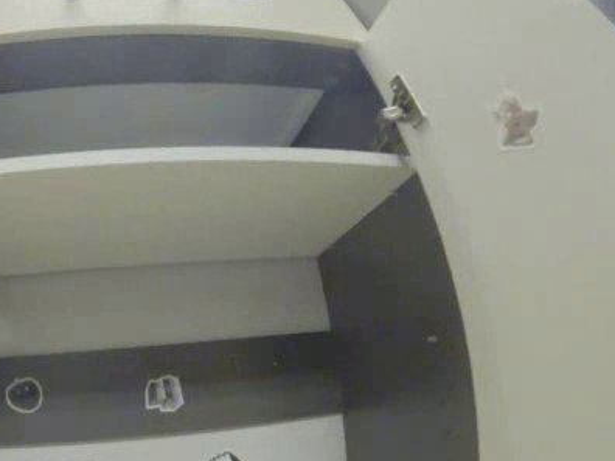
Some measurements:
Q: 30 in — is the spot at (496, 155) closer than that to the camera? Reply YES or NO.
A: YES
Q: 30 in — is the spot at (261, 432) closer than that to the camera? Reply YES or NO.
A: YES
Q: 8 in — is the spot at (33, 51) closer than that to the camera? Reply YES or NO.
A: NO
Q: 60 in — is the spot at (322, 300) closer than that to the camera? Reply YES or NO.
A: YES
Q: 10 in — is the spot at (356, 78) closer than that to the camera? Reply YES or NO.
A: NO
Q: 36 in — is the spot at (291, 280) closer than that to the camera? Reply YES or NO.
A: YES
